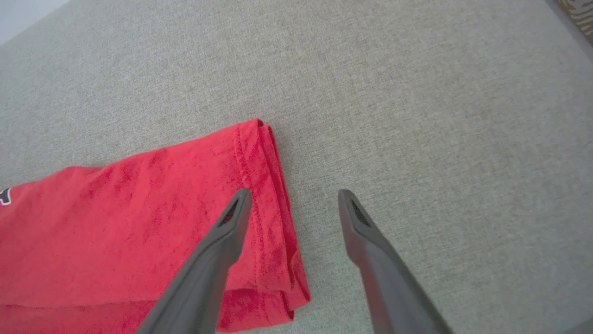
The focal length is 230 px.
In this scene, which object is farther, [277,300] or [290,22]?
[290,22]

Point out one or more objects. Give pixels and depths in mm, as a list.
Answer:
- hem [268,176]: 135 mm

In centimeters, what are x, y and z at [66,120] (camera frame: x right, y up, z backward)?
(-20.6, 4.1, -19.7)

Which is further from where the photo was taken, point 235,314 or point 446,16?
point 446,16

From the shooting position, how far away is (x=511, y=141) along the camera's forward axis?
0.135m

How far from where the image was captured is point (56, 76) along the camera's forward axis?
221 millimetres

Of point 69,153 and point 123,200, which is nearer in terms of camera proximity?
point 123,200

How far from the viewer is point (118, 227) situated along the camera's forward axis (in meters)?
0.152

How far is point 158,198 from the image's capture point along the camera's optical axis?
0.491 feet

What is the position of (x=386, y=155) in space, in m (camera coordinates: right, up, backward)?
(0.057, 0.007, -0.144)

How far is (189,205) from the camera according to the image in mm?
144

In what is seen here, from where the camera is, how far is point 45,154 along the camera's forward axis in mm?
194

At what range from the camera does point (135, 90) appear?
0.188 meters

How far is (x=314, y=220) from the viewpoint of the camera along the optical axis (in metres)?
0.144

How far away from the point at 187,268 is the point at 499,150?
174mm

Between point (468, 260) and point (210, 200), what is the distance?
15.6cm

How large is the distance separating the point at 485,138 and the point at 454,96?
0.106 feet
